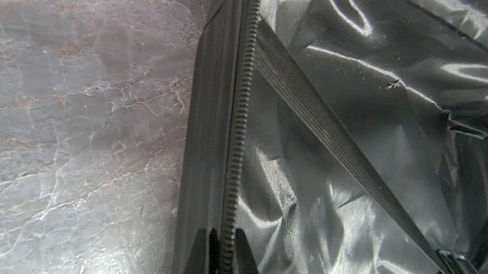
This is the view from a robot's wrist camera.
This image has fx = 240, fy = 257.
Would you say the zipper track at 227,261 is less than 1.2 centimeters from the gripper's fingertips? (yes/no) No
